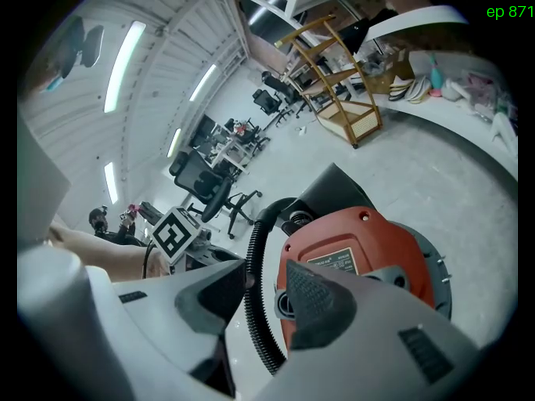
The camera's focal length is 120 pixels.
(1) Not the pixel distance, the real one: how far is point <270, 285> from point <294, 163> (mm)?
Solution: 1152 mm.
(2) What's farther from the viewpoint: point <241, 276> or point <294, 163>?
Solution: Point <294, 163>.
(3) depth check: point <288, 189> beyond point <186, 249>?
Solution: Yes.
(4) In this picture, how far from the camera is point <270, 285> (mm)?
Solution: 656 mm.
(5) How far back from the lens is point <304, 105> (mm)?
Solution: 1972 mm.
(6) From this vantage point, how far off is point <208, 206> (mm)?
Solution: 1245 mm.
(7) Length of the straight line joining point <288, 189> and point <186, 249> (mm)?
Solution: 971 mm.
